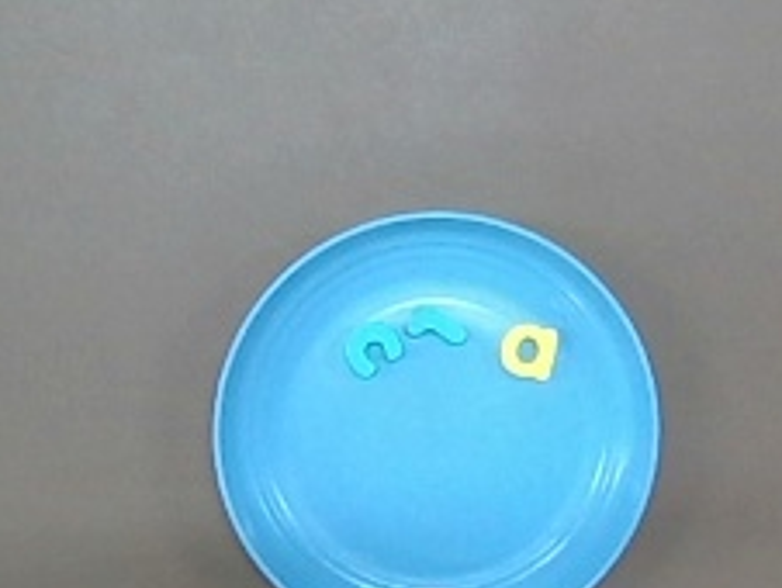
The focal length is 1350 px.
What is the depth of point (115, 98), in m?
0.60
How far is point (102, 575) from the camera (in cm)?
61.4
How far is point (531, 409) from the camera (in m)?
0.62
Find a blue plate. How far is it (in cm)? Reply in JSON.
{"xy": [441, 399], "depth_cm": 61.3}
